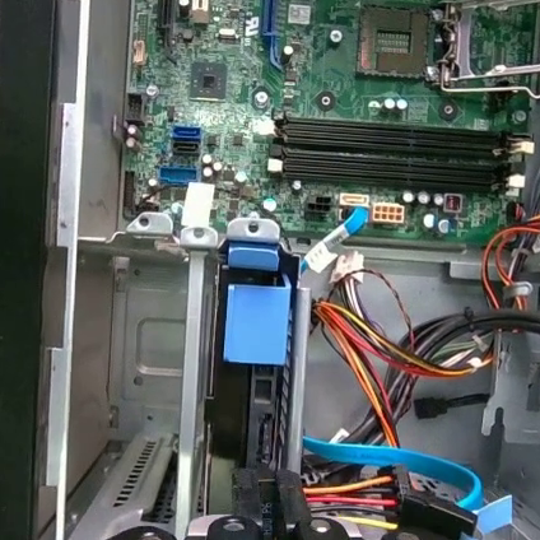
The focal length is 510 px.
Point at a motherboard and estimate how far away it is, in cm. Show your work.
Pixel: (294, 98)
Edges: (126, 108), (528, 115)
Apparent span = sqrt((528 - 126)**2 + (115 - 108)**2) = 402 px
Actual span ~ 24.4 cm
Depth = focal length * actual span / apparent span = 510 * 24.4 / 402 = 31.0 cm
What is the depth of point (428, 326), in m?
0.285
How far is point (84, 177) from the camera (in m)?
0.245
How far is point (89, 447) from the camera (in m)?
0.265
